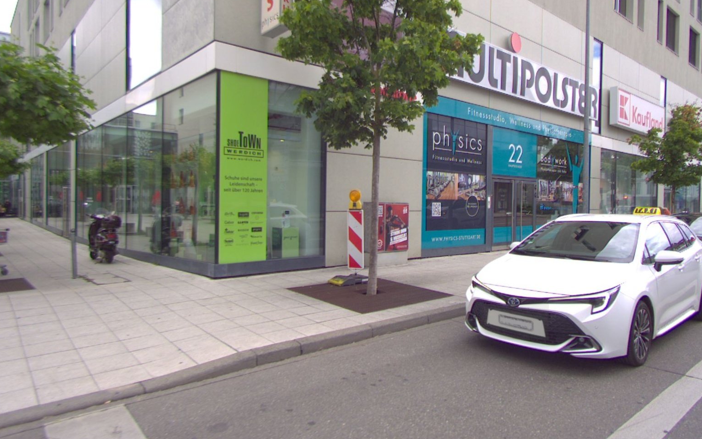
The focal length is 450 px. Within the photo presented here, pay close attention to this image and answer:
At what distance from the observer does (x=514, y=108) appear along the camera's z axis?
14.0m

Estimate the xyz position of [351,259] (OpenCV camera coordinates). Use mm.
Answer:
(7, 693, 8263)

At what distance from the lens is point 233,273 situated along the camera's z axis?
27.6 feet

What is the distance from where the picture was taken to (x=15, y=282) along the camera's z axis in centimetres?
845

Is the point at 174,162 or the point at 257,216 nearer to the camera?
the point at 257,216

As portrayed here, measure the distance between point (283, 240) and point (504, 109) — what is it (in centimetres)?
830

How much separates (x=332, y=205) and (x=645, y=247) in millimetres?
6175

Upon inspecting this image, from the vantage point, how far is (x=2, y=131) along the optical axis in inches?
346

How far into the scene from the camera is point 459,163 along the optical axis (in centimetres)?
1249

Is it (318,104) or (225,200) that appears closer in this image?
(318,104)

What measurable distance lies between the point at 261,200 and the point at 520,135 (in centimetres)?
931

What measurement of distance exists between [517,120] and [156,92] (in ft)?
34.1

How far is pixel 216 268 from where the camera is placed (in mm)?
8173

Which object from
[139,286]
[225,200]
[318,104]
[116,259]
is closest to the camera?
[318,104]

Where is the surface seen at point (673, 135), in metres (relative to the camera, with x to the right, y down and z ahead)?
(12.52, -3.13, 17.05)

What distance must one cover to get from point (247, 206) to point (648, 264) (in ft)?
21.1

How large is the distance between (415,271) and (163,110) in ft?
21.6

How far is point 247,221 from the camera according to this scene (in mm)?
8562

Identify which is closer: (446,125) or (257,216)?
(257,216)

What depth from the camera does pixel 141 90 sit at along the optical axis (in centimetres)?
1137

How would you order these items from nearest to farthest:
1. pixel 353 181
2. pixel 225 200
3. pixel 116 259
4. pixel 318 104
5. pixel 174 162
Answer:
pixel 318 104
pixel 225 200
pixel 353 181
pixel 116 259
pixel 174 162

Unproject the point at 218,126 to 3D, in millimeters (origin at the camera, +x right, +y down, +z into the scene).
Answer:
(-2341, -1579, 8077)

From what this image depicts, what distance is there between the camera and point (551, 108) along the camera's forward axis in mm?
15387
